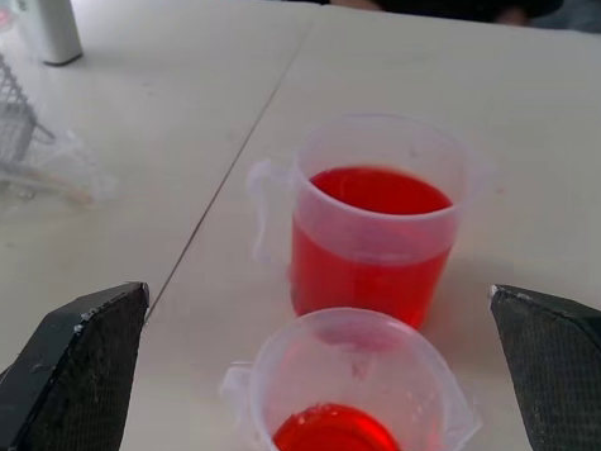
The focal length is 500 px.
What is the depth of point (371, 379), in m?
0.226
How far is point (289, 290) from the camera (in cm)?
32.1
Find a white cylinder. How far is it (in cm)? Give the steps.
Position in the image: (44, 10)
Edges: (19, 14), (71, 3)
Apparent size = sqrt((71 - 19)^2 + (14 - 3)^2) = 53 px
Actual size: about 5.4 cm
Distance from the camera = focal length * actual size / apparent size = 500 * 5.4 / 53 = 50.9 cm
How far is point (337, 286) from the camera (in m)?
0.265
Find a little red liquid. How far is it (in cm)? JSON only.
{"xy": [337, 445], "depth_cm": 23.2}
